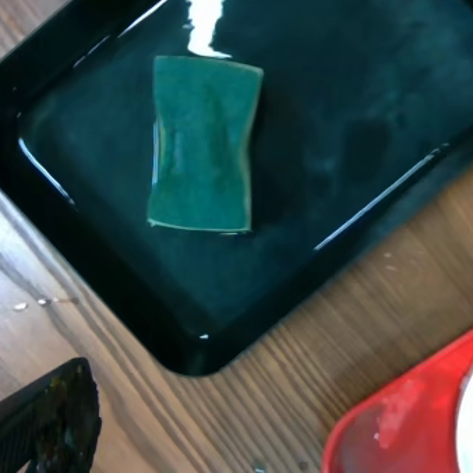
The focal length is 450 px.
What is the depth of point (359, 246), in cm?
26.5
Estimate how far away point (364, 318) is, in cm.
28.1
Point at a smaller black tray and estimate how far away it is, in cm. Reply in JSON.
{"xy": [409, 56], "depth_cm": 26.3}
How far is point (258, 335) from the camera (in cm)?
25.0
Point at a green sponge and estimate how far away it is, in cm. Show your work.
Location: (204, 87)
Opposite edges: (197, 228), (208, 59)
Size in the image = √((208 - 197)² + (228 - 59)²) = 169 px
True size ≈ 8.7 cm
Depth = focal length × true size / size in the image = 450 × 8.7 / 169 = 23.2 cm
